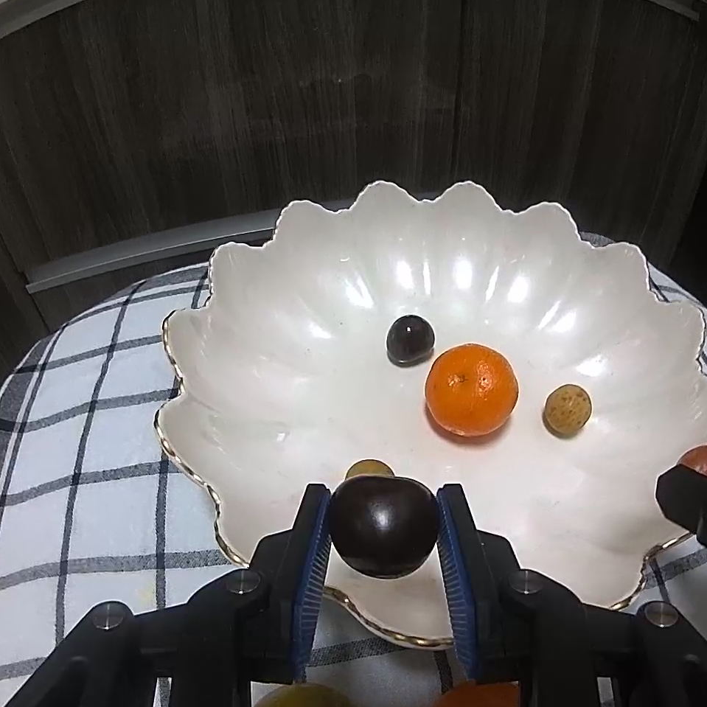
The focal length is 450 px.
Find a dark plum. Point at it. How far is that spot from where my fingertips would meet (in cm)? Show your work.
Where the fingertips would meet: pixel (382, 501), depth ≈ 13.1 cm
Dark plum: pixel (385, 527), depth ≈ 10.5 cm
Forward = object depth − fingertip depth = 10.5 − 13.1 = -2.6 cm
Right of the fingertips ≈ 0.1 cm
Down from the fingertips ≈ 0.0 cm
Straight-line distance = √(forward² + right² + down²) = √((-2.6)² + 0.1² + 0.0²) = 2.6 cm
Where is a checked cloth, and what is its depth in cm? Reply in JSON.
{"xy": [78, 441], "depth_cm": 23.2}
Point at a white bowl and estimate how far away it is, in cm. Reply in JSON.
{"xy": [535, 295], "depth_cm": 29.1}
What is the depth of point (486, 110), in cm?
45.4
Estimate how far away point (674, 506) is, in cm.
11.6
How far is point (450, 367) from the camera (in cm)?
22.1
